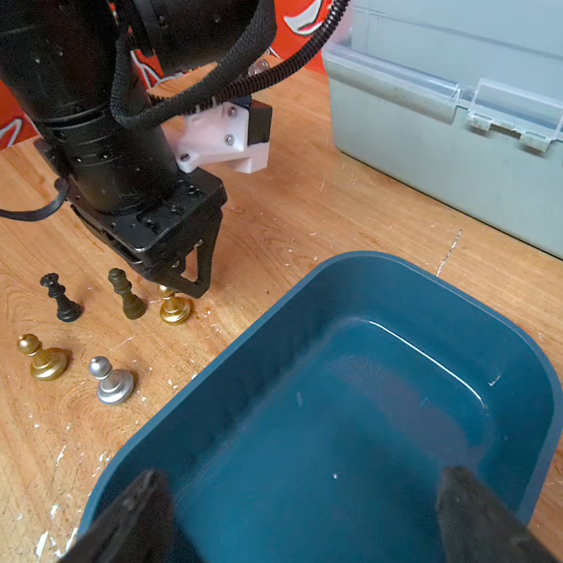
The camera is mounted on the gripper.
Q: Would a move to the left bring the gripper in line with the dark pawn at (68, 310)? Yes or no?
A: yes
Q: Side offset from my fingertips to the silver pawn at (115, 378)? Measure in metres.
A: 0.140 m to the left
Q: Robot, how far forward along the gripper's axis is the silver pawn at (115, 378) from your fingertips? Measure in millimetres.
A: around 147 mm
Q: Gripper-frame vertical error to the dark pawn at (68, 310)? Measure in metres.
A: 0.077 m down
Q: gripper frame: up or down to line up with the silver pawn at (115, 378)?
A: down
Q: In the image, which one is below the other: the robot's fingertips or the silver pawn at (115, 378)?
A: the robot's fingertips
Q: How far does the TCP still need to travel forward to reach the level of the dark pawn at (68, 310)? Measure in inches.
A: around 8.2 in
